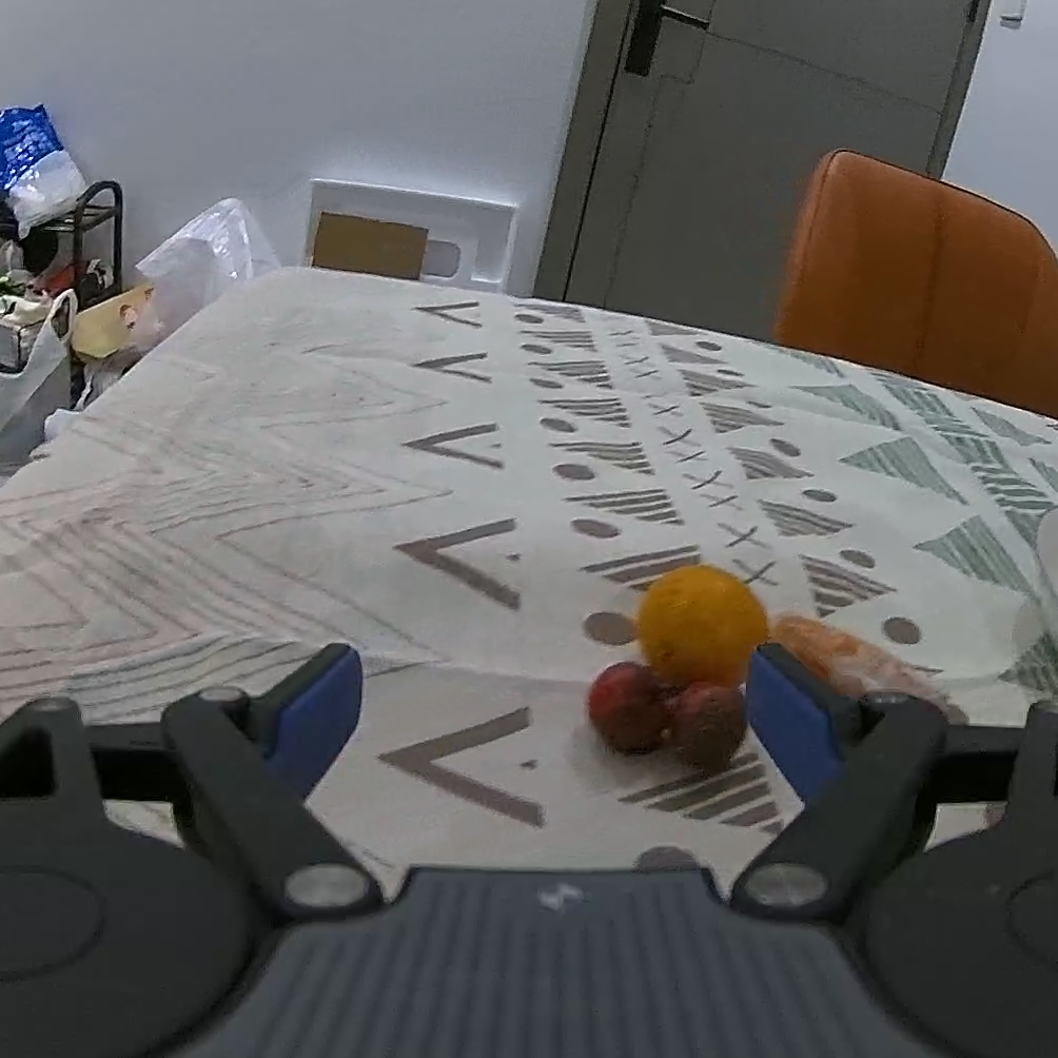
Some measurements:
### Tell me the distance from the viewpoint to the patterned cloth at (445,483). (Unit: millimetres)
312 millimetres

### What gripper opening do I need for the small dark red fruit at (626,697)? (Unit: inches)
0.9 inches

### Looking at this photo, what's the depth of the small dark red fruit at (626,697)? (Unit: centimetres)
21.3 centimetres

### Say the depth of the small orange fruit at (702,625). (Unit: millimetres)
227 millimetres

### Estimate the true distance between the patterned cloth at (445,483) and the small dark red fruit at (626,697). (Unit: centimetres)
13.2 centimetres

